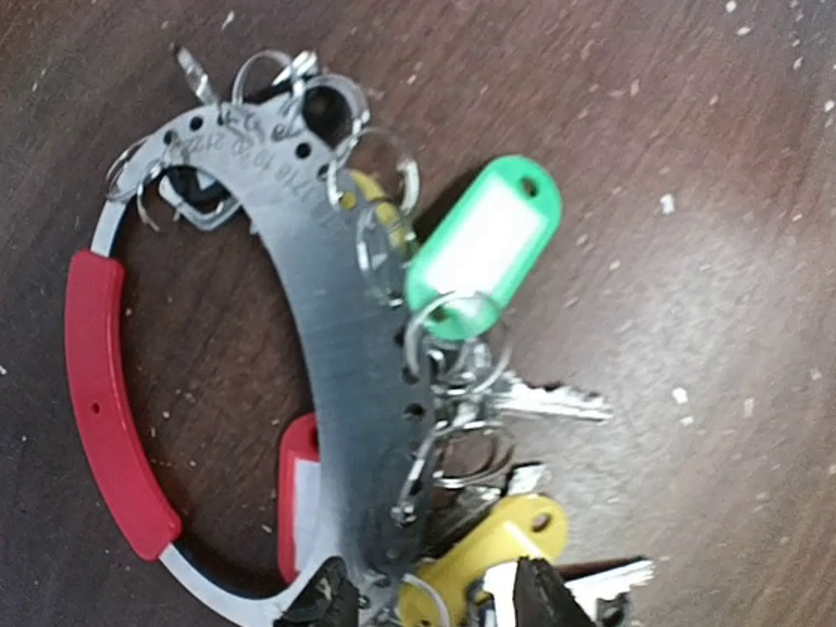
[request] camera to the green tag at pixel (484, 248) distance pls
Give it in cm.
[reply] 10.9 cm
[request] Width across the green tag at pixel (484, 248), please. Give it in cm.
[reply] 2.2 cm
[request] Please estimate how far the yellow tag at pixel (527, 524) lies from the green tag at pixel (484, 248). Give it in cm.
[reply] 6.6 cm
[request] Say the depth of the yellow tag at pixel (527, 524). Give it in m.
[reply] 0.113 m
